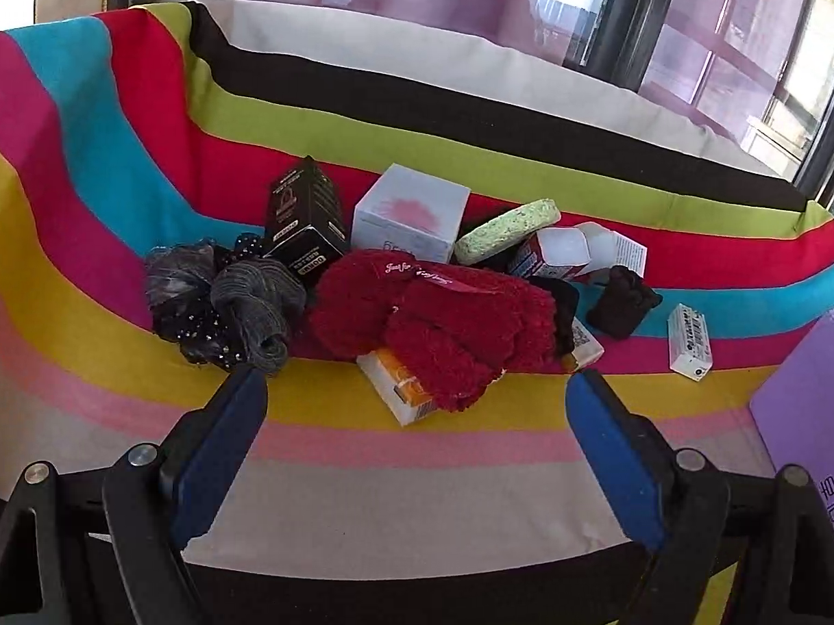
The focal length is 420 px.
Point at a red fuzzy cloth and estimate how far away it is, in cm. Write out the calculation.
Position in the image: (457, 326)
Edge pixels: (315, 302), (549, 360)
Size in pixels = sqrt((549 - 315)^2 + (360 - 302)^2) = 241 px
Physical size ≈ 12.6 cm
Distance from the camera = focal length * physical size / size in pixels = 420 * 12.6 / 241 = 22.0 cm
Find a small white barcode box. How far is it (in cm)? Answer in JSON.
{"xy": [689, 345], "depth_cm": 29.2}
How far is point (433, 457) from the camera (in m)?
0.204
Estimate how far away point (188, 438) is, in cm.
7.4
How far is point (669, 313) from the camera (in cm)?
36.1
